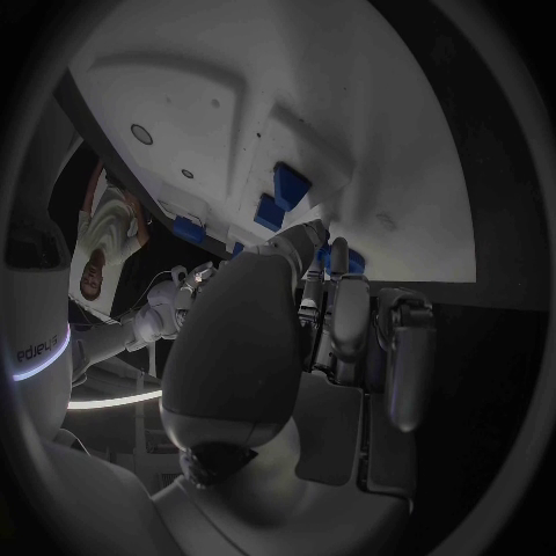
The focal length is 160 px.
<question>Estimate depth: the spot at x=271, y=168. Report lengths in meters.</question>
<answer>Approximately 0.087 m.</answer>
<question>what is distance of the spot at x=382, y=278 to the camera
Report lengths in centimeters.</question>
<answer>Approximately 19.6 cm.</answer>
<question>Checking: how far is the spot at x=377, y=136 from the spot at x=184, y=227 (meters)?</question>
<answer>Approximately 0.295 m.</answer>
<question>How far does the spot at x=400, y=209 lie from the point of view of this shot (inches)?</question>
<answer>Approximately 3.3 in.</answer>
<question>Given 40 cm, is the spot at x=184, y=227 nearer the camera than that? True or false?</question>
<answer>True.</answer>
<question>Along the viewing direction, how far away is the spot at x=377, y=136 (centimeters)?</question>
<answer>Approximately 5.2 cm.</answer>
